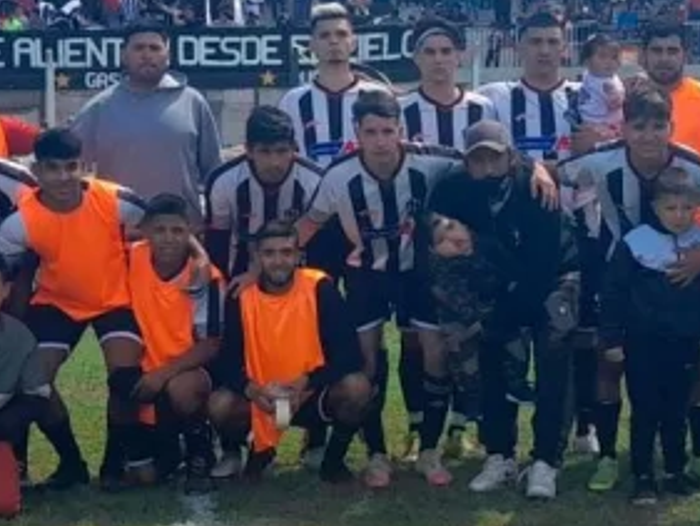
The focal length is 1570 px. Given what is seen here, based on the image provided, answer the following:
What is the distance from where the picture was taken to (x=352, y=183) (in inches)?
291

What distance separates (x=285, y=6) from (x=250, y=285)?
2949 cm

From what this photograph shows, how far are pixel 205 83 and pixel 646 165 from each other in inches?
877

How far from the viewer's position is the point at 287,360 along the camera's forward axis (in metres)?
7.12

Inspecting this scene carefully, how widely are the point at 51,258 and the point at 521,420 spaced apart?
3016 mm

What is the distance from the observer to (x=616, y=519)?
663 centimetres

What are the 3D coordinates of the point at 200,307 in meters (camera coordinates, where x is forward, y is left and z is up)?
(7.21, 0.69, -0.21)

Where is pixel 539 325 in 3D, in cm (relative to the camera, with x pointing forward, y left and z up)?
(717, -84, -28)

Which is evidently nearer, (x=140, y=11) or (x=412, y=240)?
(x=412, y=240)

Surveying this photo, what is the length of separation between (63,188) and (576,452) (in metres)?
2.92

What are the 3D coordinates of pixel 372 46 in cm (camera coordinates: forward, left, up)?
(2767, -39, 381)

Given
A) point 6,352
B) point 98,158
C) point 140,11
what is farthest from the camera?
point 140,11

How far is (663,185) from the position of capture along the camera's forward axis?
6880 mm

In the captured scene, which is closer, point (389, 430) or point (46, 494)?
point (46, 494)

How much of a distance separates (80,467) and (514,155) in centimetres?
246

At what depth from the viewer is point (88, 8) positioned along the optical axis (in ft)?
112

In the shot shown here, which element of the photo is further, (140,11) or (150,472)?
(140,11)

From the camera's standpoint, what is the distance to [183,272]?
718 cm

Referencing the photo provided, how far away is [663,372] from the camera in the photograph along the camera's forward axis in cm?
692

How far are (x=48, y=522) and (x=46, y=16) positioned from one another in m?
28.8

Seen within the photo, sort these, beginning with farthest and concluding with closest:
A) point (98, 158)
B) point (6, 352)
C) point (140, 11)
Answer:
point (140, 11), point (98, 158), point (6, 352)

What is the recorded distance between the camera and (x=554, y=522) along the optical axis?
661cm

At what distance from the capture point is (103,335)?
7.30 meters
